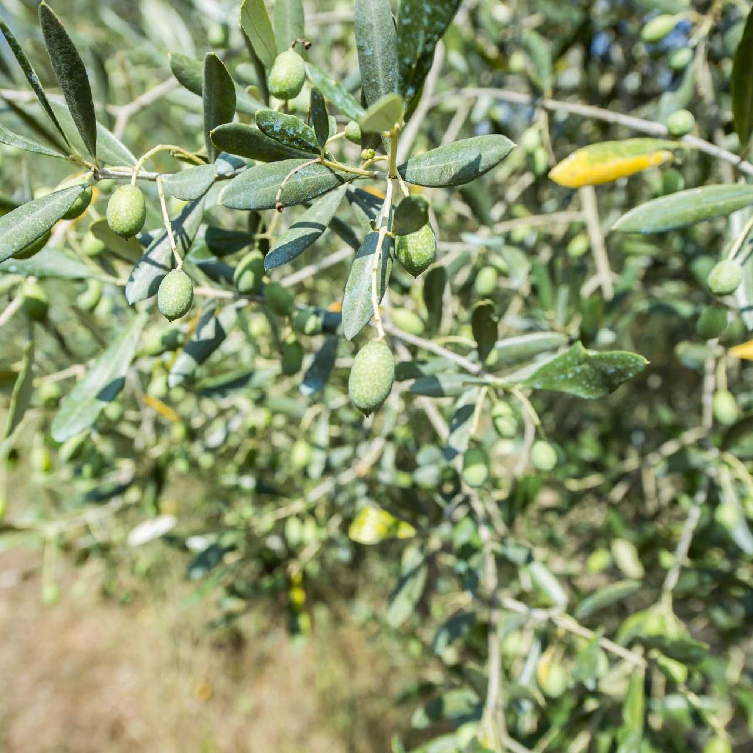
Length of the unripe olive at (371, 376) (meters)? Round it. I make the unripe olive at (371, 376) about 0.02 m.
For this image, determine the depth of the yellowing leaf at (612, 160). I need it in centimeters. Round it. I'd estimate 25 cm.
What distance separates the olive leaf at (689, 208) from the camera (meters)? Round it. 0.24 m from the camera.
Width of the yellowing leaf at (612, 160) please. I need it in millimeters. Best guess: 14 mm.
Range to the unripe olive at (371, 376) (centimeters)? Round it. That's 17 cm.
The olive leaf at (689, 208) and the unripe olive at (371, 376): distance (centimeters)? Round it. approx 14 cm
